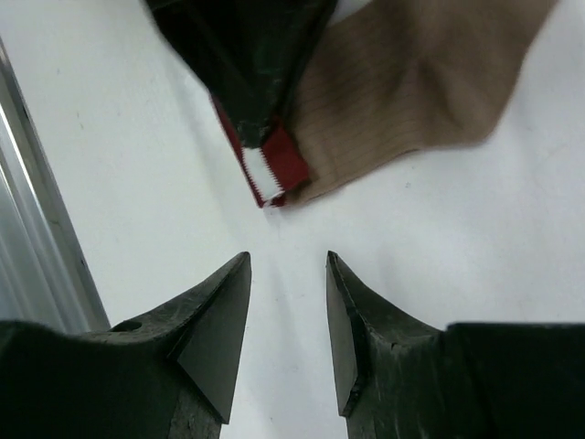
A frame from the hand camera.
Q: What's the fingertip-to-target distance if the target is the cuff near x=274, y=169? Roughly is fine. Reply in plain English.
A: roughly 6 cm
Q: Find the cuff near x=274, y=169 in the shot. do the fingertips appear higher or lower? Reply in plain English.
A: In the shot, the fingertips appear lower than the cuff near x=274, y=169.
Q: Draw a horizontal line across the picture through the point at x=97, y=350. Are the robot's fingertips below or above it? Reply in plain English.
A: The robot's fingertips appear above the point at x=97, y=350 in the picture.
